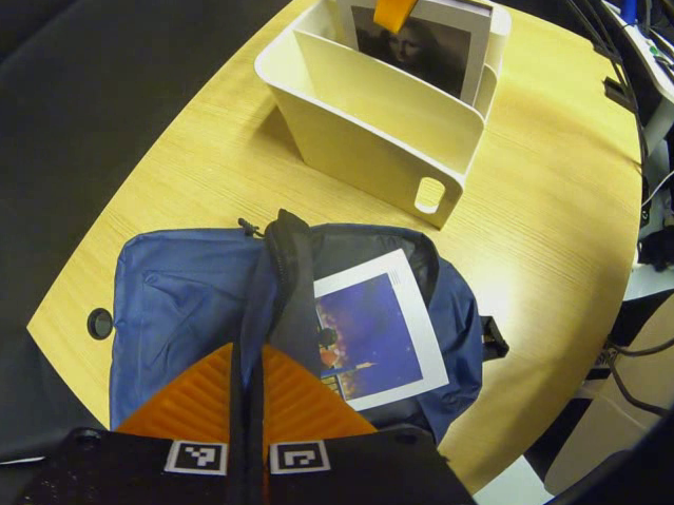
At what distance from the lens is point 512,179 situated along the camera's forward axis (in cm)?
42.6

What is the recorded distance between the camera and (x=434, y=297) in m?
0.355

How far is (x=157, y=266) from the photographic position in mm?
333

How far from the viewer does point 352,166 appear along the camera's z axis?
386 mm

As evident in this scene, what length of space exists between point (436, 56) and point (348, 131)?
0.140m

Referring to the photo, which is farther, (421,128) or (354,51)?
(421,128)

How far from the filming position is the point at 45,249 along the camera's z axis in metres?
0.379

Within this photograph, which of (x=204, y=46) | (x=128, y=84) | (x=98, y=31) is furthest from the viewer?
(x=204, y=46)

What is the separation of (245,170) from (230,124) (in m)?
0.106

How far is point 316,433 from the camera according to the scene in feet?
0.283

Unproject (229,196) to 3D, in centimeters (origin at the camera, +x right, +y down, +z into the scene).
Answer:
(-15.3, -9.1, 45.8)

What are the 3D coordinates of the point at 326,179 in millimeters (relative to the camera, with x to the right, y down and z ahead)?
(-12, -112, 454)

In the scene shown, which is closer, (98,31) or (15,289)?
(98,31)

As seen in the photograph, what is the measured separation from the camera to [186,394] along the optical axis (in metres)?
0.095

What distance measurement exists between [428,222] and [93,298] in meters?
0.519

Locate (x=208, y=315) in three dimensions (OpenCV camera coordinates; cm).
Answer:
(-13.2, 7.9, 33.4)

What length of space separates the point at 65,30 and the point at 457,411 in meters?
0.648

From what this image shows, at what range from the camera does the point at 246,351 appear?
5.22 inches

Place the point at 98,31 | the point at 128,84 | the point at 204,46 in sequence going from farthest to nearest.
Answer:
the point at 204,46, the point at 128,84, the point at 98,31

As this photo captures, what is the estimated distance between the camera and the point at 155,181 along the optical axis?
47.3 centimetres

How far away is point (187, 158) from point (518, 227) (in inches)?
20.07

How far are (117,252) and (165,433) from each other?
48.3 centimetres

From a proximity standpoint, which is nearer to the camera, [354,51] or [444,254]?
[354,51]
